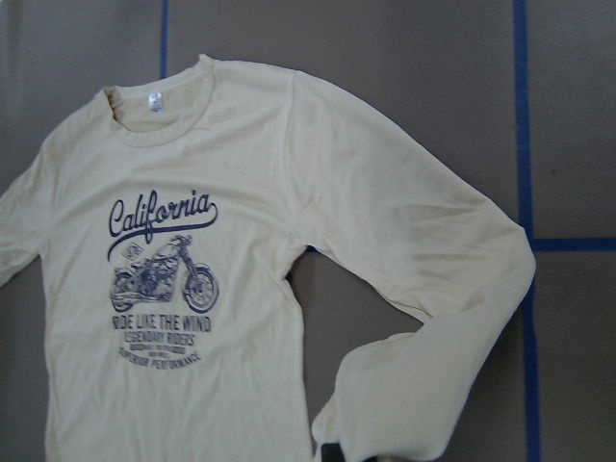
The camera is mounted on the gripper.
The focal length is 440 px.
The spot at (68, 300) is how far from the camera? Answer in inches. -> ~23.6 in
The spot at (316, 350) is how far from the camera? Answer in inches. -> ~16.9 in
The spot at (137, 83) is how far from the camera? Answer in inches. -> ~22.5 in
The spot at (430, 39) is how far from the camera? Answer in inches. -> ~15.7 in
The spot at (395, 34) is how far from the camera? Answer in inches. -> ~16.3 in
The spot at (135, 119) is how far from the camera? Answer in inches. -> ~22.3 in
